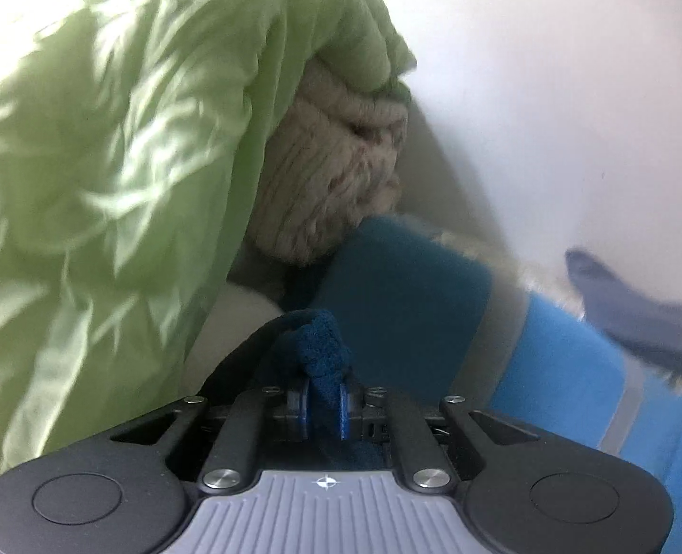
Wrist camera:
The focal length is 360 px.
the beige knit at 331,189 distance from lens: 32.2 cm
nearer the camera, the blue garment at 402,288 or the light green cloth at 103,165: the light green cloth
sensor-to-spot at 81,290 distance: 7.8 cm
the spot at 318,110 depth value: 33.8 cm
the spot at 443,179 distance from viewpoint: 62.4 cm
the spot at 171,22 to the beige knit at 331,189 straight line: 23.5 cm
the spot at 81,290–the blue garment at 402,288 distance: 26.9 cm
camera range to the spot at 171,22: 9.3 cm
